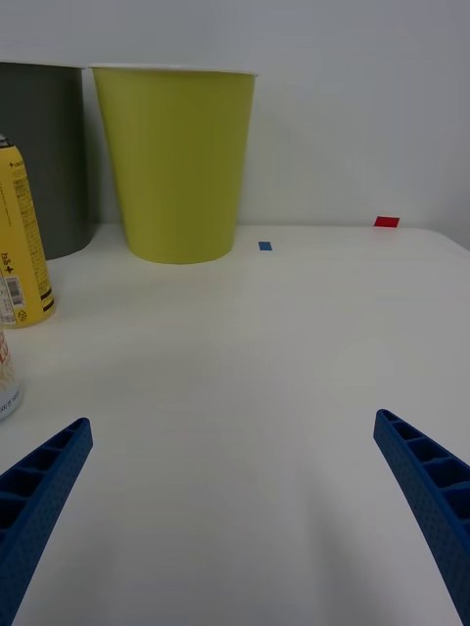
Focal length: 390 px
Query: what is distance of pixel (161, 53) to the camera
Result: Relative to the camera, pixel (161, 53) sits at a depth of 535 mm.
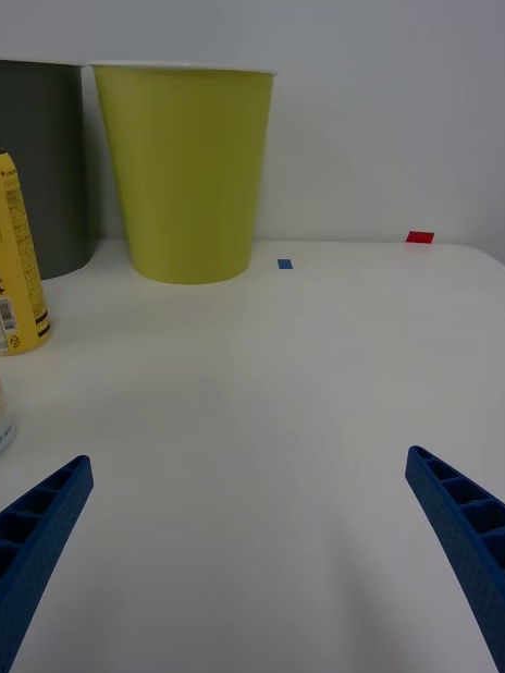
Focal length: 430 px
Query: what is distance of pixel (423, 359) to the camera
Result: Relative to the camera, pixel (423, 359) sits at a depth of 401 mm.
